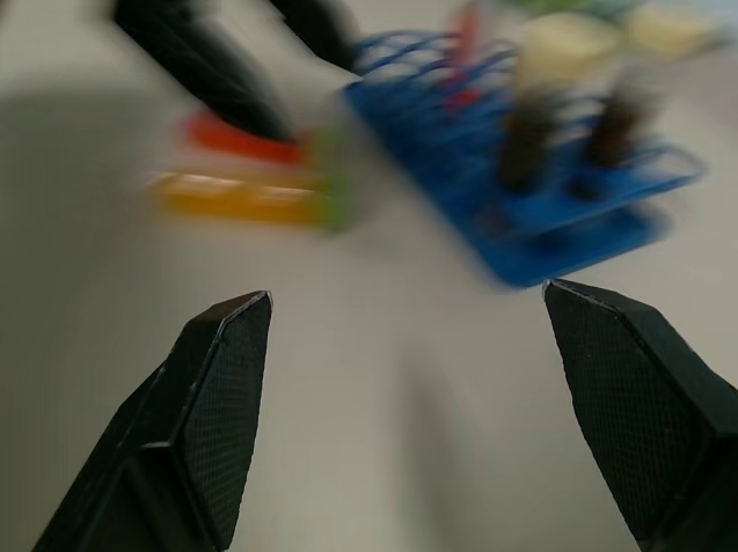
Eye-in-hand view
further back: pixel (x=600, y=127) or pixel (x=137, y=407) - Pixel (x=600, y=127)
the rack seen at (x=557, y=210) camera depth - 0.24 m
depth of pixel (x=635, y=26) - 0.21 m
pixel (x=506, y=159) distance to camera - 0.23 m
pixel (x=644, y=20) or pixel (x=643, y=411) in front - Pixel (x=643, y=411)
